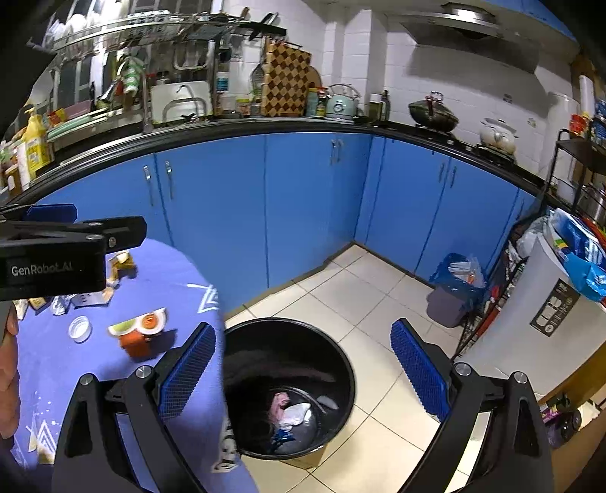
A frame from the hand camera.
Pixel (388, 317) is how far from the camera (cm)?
106.4 centimeters

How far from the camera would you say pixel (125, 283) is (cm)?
29.6 centimeters

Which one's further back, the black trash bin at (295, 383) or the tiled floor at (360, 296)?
the tiled floor

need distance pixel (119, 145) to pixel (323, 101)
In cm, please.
135.6 centimeters

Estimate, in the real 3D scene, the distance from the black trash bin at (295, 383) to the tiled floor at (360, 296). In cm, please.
79.0 centimeters

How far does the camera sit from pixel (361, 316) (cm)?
106.7 centimeters

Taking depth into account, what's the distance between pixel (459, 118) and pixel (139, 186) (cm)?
178.9 centimeters

